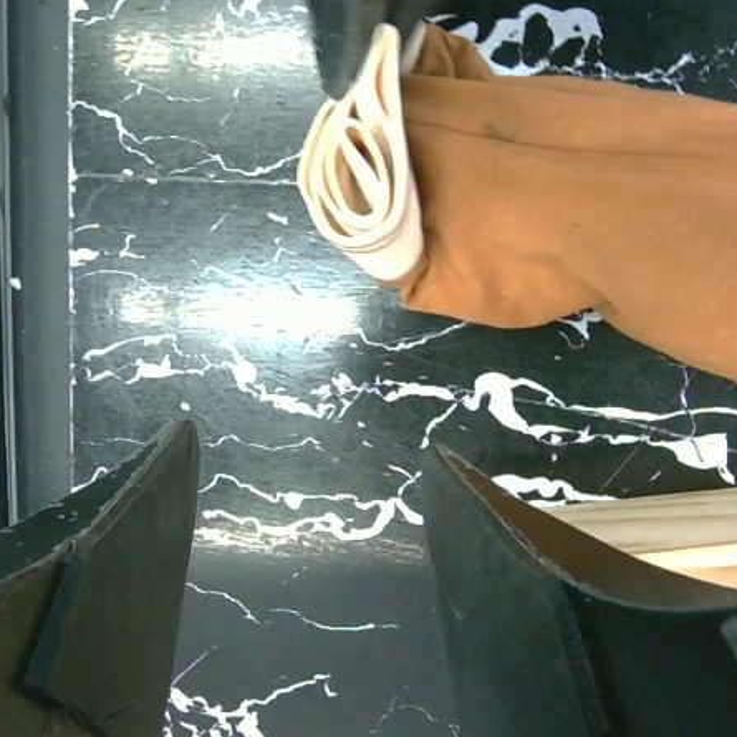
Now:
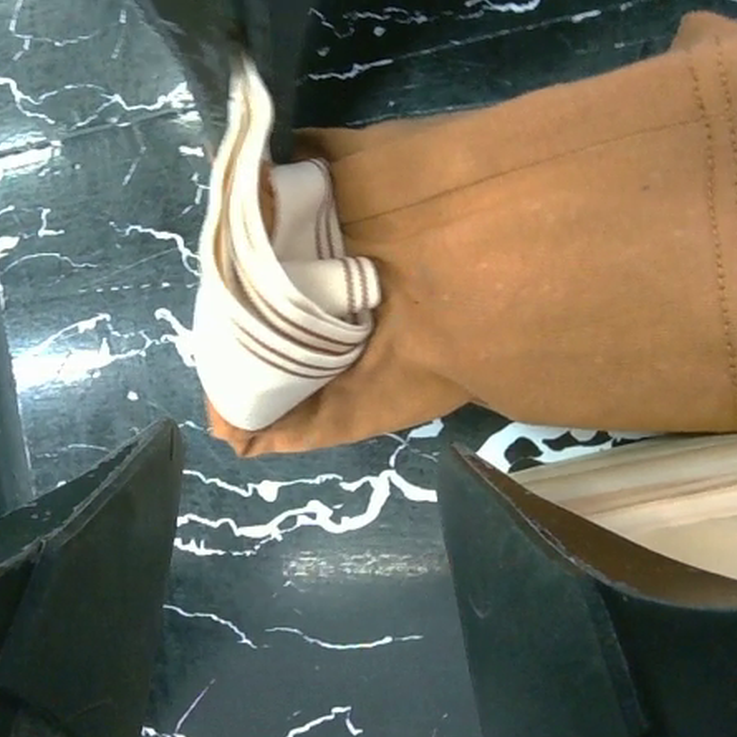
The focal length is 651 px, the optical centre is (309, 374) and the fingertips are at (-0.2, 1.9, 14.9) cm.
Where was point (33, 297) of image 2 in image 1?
[104, 306]
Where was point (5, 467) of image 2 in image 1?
[34, 444]
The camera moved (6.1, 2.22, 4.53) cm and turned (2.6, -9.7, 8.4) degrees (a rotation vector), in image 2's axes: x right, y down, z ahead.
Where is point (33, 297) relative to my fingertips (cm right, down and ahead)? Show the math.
In image 1: (104, 306)
Lens distortion: small
Corrected for the turn = (104, 306) rotated by (-2.6, 9.7, -8.4) degrees = (215, 359)
Parallax in x = 215 − 33 = 182 px
Pixels from centre = 215 − 309 = -94 px
Depth = (focal length × move right − pixels from centre × move ahead) / parallax = (651 × 6.1 − (-94) × 4.53) / 182 = (3971.1 − (-425.82)) / 182 = 4396.92 / 182 = 24.2 cm
Right of the camera = (x − centre x) × depth / focal length = (33 − 309) × 24.2 / 651 = -10.3 cm
Down from the camera = (y − centre y) × depth / focal length = (297 − 374) × 24.2 / 651 = -2.9 cm
From the fingertips = (right, down, depth) − fingertips = (-10.3, -2.9, 24.2) − (-0.2, 1.9, 14.9) = (-10.1, -4.8, 9.3) cm
If I closed now, would that point be between the fingertips? no
